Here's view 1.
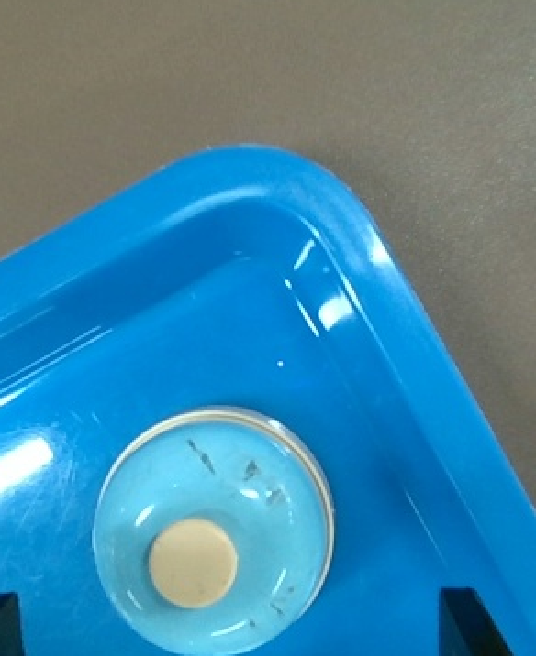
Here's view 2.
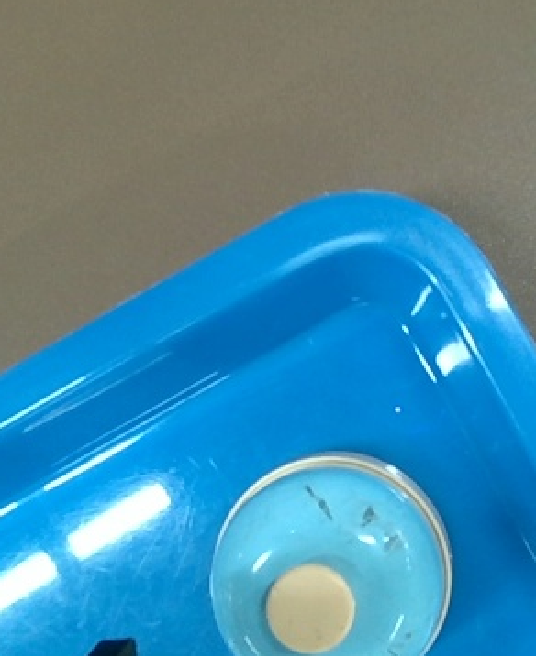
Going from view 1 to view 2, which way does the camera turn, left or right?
left

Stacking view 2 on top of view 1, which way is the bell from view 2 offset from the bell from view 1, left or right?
right

